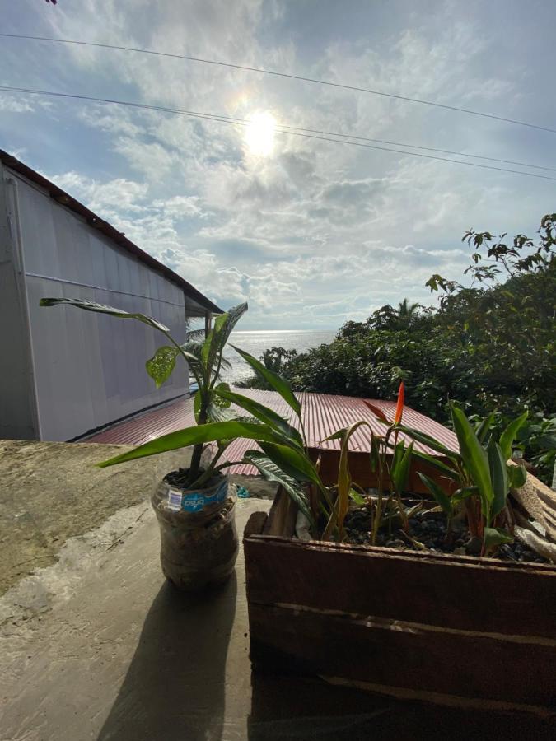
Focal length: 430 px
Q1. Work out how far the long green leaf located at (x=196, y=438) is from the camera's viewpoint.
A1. Along the camera's viewing axis, the long green leaf located at (x=196, y=438) is 725 mm out.

